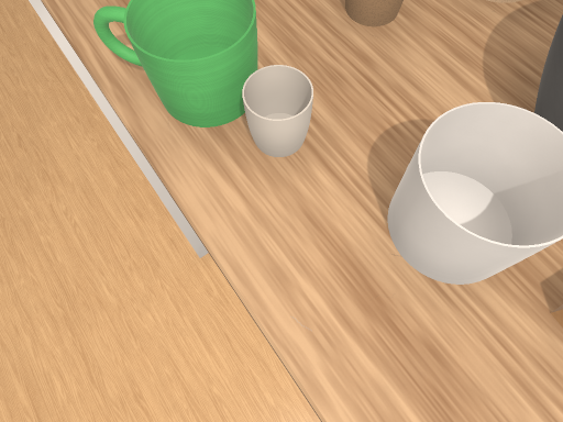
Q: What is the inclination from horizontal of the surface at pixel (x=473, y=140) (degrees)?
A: Approx. 89 degrees
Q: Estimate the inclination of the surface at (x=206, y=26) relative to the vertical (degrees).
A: Approx. 4 degrees
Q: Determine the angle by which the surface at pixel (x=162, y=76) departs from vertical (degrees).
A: Approx. 2 degrees
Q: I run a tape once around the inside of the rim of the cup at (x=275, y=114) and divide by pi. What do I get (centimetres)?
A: Approx. 4 centimeters
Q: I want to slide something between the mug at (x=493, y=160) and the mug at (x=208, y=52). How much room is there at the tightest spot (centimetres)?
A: Approx. 12 centimeters
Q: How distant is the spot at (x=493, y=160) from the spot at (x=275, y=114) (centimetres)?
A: Approx. 15 centimeters
